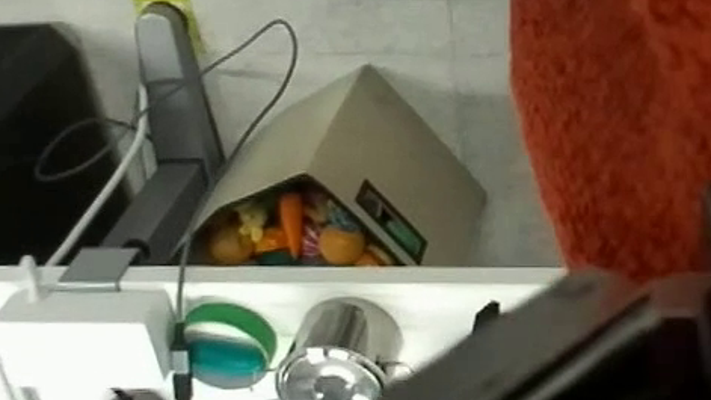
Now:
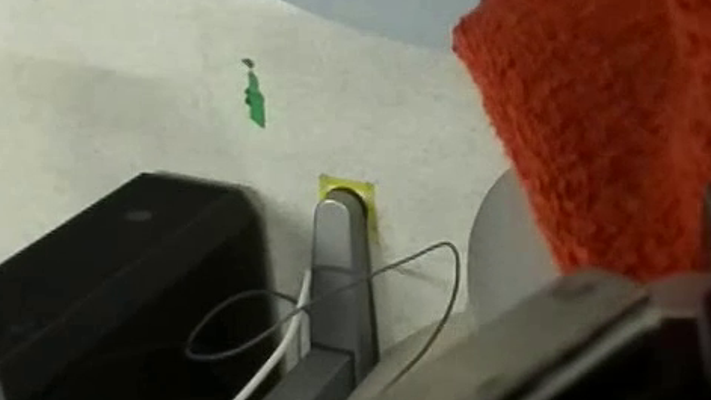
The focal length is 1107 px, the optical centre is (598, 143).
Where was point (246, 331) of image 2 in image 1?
[84, 154]
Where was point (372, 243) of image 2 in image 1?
[197, 52]
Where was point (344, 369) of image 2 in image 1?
[196, 176]
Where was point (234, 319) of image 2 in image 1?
[71, 148]
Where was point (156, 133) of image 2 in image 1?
out of view
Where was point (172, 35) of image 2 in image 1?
out of view
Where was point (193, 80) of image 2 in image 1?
out of view
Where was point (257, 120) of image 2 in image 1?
out of view
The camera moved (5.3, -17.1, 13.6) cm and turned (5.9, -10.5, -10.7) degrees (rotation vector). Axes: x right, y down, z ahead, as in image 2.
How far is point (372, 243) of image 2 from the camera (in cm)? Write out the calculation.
Match in image 1: (197, 52)
Lens distortion: small
Without the rotation = (197, 52) rotated by (-5.9, 10.5, 10.7) degrees = (427, 117)
Shift in y = 117 - 243 = -126 px
Pixels from centre = 117 - 143 = -26 px
Depth = (focal length * move down - pixels from centre * move ahead) / shift = (1107 * (-17.1) - (-26) * 13.6) / (-126) = (-18929.7 - (-353.6)) / (-126) = -18576.1 / (-126) = 147.4 cm
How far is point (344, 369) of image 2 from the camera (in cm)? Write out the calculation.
Match in image 1: (196, 176)
Lens distortion: small
Without the rotation = (196, 176) rotated by (-5.9, 10.5, 10.7) degrees = (402, 232)
Shift in y = 232 - 369 = -137 px
Pixels from centre = 232 - 143 = 89 px
Depth = (focal length * move down - pixels from centre * move ahead) / shift = (1107 * (-17.1) - 89 * 13.6) / (-137) = (-18929.7 - 1210.4) / (-137) = -20140.1 / (-137) = 147.0 cm
